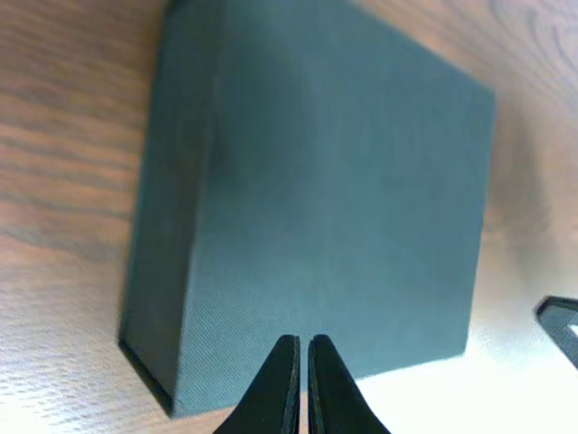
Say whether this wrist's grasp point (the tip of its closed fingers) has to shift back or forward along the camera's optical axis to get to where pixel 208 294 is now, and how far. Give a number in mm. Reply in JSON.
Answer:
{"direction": "forward", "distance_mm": 51}

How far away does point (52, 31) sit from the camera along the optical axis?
0.182 m

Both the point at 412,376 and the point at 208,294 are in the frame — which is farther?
the point at 412,376

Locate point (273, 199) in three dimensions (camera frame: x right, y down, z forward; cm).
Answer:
(-0.6, -0.7, 15.9)

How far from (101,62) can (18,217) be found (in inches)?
3.29

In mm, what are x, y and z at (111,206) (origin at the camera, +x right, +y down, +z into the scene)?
(-90, -5, 202)

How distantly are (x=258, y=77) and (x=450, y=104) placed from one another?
5.28 inches

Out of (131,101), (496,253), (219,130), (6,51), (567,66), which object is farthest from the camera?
(567,66)

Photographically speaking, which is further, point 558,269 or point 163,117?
point 558,269

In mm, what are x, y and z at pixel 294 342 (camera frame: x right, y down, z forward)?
(1, 28, 87)

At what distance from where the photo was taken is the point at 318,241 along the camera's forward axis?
0.570 feet

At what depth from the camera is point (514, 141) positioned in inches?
18.03

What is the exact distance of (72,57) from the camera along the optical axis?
187 millimetres

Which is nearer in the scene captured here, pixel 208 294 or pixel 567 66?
pixel 208 294

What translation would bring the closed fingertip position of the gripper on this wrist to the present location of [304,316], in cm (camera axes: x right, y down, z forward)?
(0.5, 1.0, 7.6)

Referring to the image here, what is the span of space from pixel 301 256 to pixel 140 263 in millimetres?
82

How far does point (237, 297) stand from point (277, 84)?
8.6cm

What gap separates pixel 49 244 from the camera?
18.7cm

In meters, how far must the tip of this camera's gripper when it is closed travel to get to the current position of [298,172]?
0.087

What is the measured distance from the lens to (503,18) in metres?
0.426

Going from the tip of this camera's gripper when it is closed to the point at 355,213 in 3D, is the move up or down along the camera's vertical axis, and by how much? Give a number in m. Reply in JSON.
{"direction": "up", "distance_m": 0.035}

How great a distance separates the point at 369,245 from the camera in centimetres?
19.4

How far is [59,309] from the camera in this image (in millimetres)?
191

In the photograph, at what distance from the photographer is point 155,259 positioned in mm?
174

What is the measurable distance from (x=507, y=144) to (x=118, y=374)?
0.454 metres

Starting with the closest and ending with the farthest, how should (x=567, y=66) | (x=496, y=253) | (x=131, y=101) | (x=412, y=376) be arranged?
(x=131, y=101) → (x=412, y=376) → (x=496, y=253) → (x=567, y=66)

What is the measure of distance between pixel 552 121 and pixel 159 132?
0.545m
